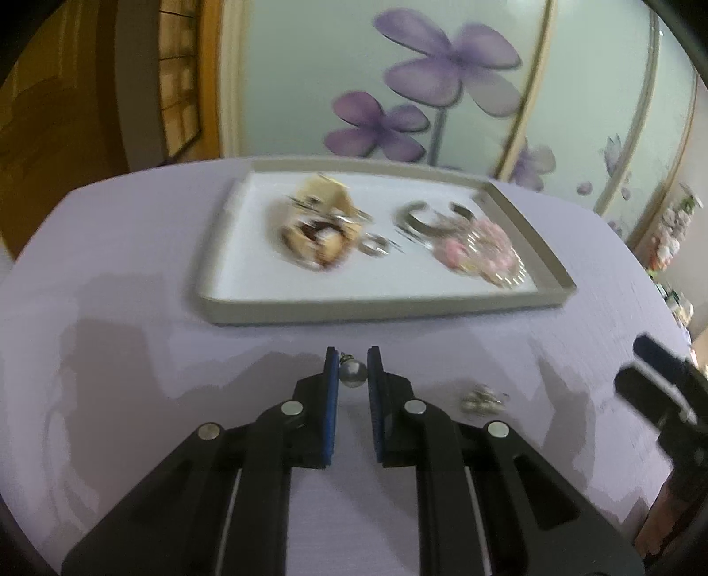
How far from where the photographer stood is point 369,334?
164mm

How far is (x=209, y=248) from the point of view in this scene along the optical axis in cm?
19.6

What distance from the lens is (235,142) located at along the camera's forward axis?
0.566 m

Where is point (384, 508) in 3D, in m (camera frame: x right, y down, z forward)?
(0.015, 0.105, 0.098)

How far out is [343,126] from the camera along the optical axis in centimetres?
59.8

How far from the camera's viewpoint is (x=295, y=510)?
9.3 centimetres

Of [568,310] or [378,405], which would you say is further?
[568,310]

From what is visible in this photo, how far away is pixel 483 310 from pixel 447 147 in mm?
665

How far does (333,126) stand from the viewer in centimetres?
59.3

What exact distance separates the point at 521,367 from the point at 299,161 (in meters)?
0.278

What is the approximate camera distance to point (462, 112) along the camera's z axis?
0.583m

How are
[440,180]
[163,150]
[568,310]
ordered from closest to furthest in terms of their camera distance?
1. [568,310]
2. [440,180]
3. [163,150]

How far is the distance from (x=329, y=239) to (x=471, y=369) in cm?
12.8

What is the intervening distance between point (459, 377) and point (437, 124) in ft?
2.293

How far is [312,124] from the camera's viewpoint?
0.582m

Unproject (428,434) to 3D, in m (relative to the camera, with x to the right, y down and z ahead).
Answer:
(0.021, 0.040, 0.065)

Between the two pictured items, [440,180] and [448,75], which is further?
[448,75]

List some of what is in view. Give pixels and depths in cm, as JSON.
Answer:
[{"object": "tray", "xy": [381, 306], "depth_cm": 15.5}, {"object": "pearl earring", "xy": [352, 372], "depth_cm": 12.0}]
